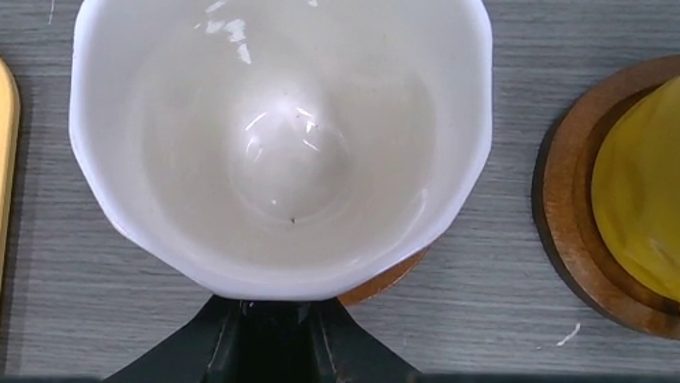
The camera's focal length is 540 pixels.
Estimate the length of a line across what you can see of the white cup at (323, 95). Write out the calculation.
Real size: about 7.9 cm
Edge pixels: (71, 95), (490, 95)
Apparent size = 490 - 71 = 419 px
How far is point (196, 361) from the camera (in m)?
0.087
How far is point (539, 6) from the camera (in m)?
0.221
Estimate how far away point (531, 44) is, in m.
0.220
